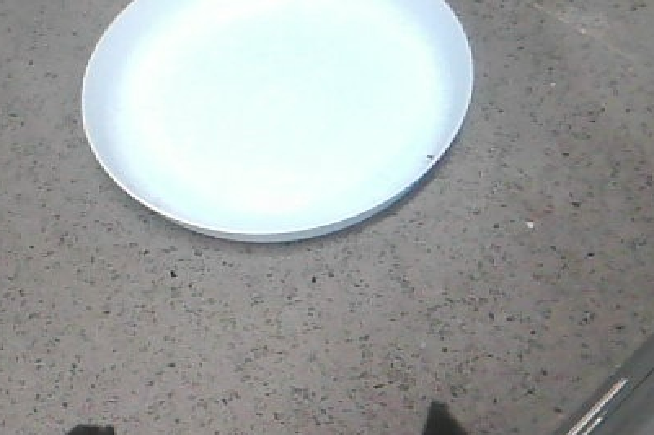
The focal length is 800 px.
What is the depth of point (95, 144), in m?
0.365
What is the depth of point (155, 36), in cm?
41.1
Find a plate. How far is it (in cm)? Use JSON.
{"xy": [278, 92], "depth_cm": 39.1}
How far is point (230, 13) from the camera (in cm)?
42.2
